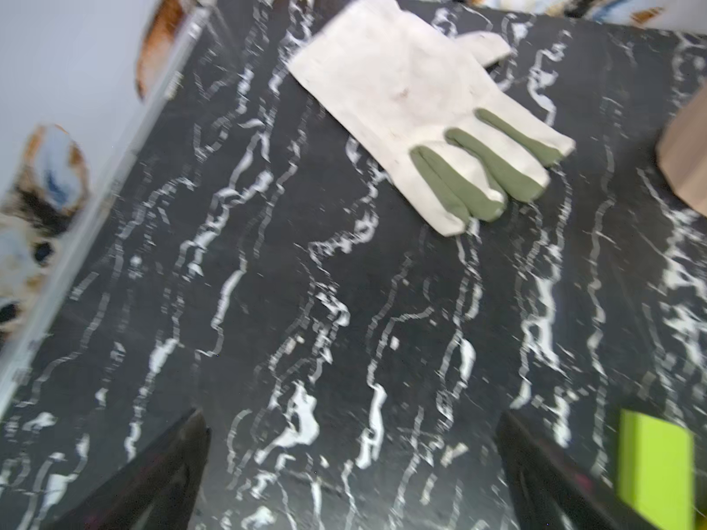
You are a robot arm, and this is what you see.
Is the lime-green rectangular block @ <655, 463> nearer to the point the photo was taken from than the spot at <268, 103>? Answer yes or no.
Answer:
Yes.
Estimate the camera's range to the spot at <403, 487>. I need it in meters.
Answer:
0.205m.
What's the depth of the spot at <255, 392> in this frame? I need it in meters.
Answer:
0.231m.
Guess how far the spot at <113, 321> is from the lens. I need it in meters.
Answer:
0.258m.
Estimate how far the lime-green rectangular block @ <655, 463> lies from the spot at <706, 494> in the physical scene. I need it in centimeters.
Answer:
4.5cm.
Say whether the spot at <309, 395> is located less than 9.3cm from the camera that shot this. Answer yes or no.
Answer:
No.
